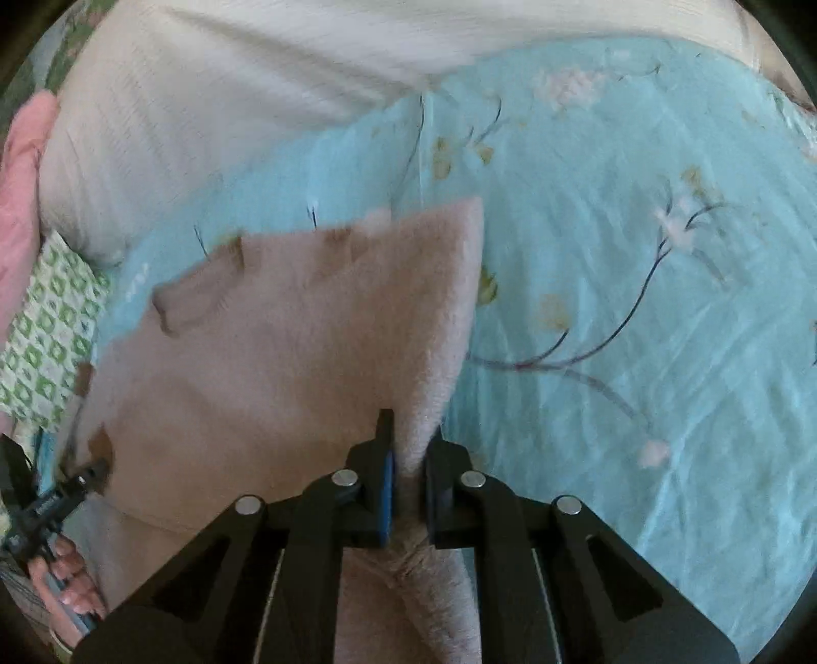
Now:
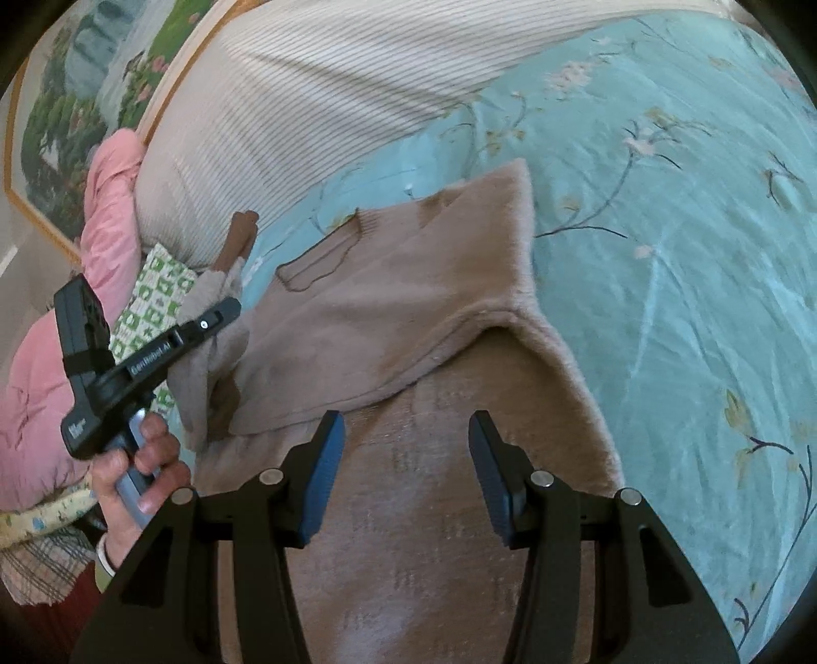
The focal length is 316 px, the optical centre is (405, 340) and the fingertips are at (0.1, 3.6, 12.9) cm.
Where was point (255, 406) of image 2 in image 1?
[126, 482]
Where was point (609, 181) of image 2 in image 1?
[624, 285]
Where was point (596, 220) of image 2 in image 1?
[593, 364]
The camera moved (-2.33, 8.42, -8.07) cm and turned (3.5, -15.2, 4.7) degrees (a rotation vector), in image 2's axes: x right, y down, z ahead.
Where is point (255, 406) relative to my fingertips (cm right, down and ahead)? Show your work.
In image 1: (126, 482)
Lens distortion: too large to triangulate
Depth by eye ≈ 29.2 cm
Right of the camera ≈ -15.4 cm
Down from the camera ≈ 6.8 cm
From the fingertips = (right, down, depth) − fingertips = (-15.4, 6.8, 29.2) − (0.1, 3.6, 12.9) = (-15.5, 3.2, 16.3) cm
Is that point where the fingertips would close? no
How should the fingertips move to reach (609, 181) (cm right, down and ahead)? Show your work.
In image 1: (624, 285)
Lens distortion: too large to triangulate
Depth by eye ≈ 16.4 cm
Right of the camera ≈ 14.2 cm
Down from the camera ≈ -11.1 cm
From the fingertips = (right, down, depth) − fingertips = (14.2, -11.1, 16.4) − (0.1, 3.6, 12.9) = (14.1, -14.7, 3.5) cm
Is that point where the fingertips would close? no
